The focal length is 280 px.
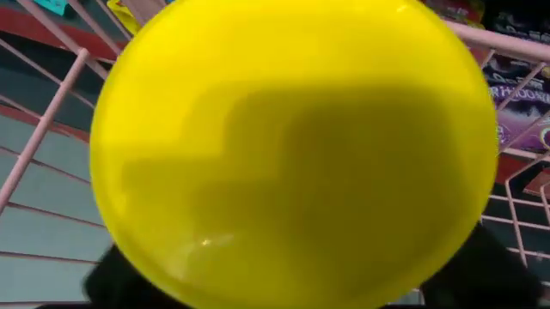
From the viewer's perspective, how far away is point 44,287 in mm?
713

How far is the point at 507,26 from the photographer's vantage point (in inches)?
16.11

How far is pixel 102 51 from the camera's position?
0.38 m

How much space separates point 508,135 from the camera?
1.100ft

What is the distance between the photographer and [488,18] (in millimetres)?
416

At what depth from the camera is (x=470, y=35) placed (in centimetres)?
11.1

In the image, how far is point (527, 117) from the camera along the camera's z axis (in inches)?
13.31
